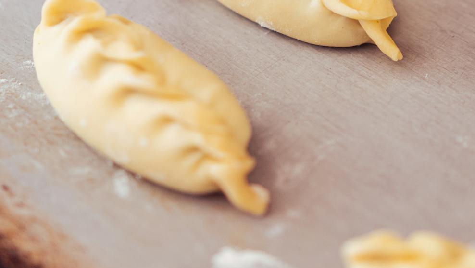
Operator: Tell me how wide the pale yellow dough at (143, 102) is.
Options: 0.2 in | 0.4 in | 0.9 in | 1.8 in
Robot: 1.8 in
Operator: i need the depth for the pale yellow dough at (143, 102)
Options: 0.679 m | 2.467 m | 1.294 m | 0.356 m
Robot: 0.356 m
